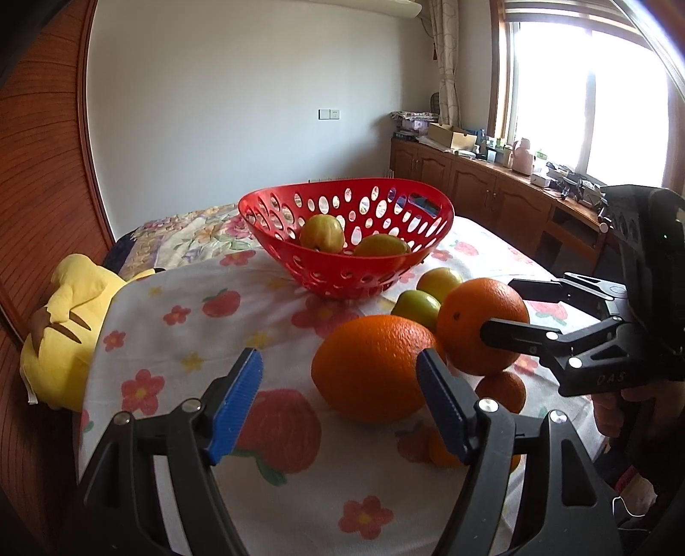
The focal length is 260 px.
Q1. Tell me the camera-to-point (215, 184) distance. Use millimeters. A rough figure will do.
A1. It's about 1774 mm away.

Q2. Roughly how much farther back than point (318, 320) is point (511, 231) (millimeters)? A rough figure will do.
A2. 971 mm behind.

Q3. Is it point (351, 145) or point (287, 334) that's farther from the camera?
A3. Probably point (351, 145).

